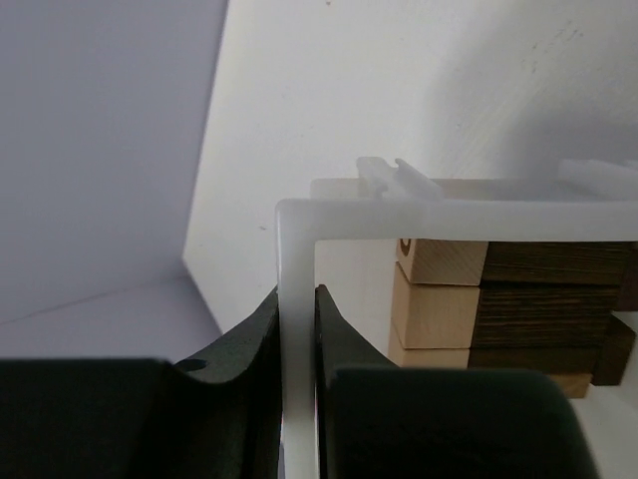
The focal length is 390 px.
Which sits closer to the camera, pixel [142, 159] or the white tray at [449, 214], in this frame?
white tray at [449, 214]
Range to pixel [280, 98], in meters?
0.372
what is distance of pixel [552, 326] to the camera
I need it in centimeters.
15.5
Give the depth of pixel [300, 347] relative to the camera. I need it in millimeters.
85
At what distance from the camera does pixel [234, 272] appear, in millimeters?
545
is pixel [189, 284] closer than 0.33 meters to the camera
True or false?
false
